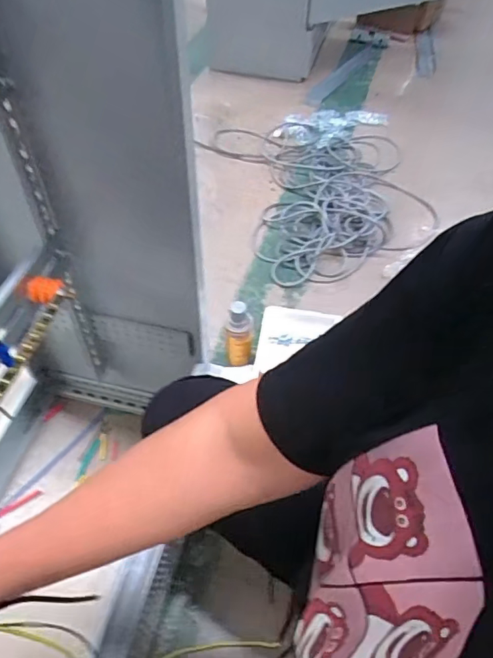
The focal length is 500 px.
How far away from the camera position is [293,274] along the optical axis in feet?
4.137

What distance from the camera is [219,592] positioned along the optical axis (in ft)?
2.655

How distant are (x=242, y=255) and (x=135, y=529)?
1039mm

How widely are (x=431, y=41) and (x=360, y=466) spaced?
93.13 inches

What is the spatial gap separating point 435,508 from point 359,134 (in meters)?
1.655

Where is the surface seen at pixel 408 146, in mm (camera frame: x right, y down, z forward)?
(521, -588, 1620)

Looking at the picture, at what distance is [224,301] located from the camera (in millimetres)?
1223

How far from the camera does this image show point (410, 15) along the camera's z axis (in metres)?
2.336

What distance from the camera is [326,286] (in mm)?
1244

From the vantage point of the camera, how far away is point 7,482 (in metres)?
0.911

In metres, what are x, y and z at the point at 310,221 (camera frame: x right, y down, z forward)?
(0.173, -0.293, 1.368)

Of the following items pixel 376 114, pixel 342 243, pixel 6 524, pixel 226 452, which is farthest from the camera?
pixel 376 114

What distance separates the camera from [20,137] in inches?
23.20

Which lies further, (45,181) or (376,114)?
(376,114)

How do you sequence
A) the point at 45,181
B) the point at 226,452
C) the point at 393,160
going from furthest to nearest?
the point at 393,160, the point at 45,181, the point at 226,452

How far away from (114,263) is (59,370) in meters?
0.375

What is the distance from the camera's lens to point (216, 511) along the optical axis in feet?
1.235

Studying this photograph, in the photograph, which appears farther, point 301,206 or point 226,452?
point 301,206

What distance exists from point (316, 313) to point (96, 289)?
513 millimetres

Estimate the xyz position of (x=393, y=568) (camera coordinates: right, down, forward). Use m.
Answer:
(0.070, 0.115, 0.242)

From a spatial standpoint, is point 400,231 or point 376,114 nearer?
point 400,231

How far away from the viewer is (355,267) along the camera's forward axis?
1276 millimetres

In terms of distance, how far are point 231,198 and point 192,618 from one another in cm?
103.9
